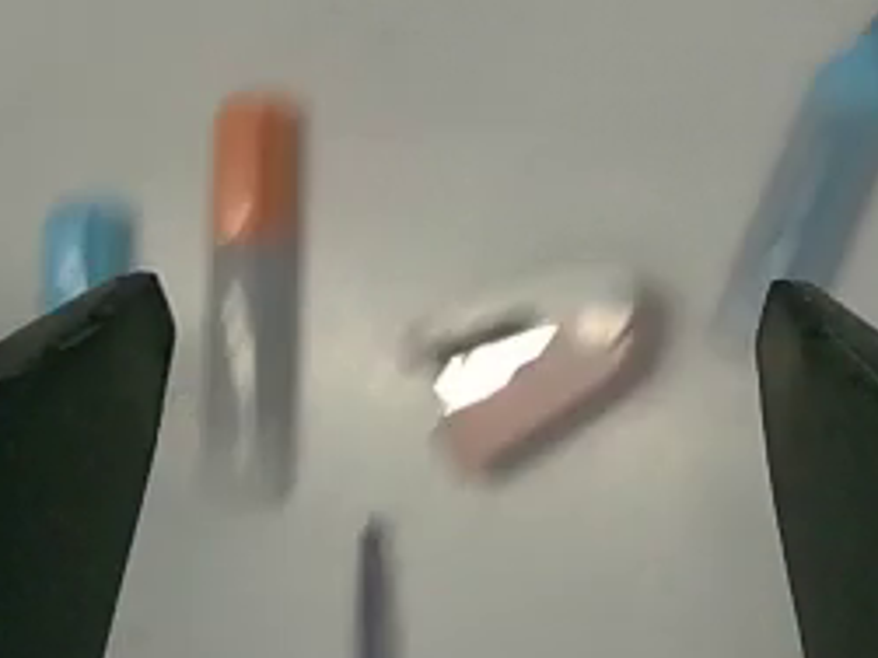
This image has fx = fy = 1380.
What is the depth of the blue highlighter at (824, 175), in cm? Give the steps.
True size ~ 2.7 cm
Endpoints: (778, 156), (872, 195)
Size in the image = sqrt((872 - 778)**2 + (195 - 156)**2) = 102 px
Distance = focal length * true size / size in the image = 1380 * 2.7 / 102 = 36.5 cm
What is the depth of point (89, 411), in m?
0.12
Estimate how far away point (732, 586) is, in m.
0.35
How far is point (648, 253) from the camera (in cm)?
38.0
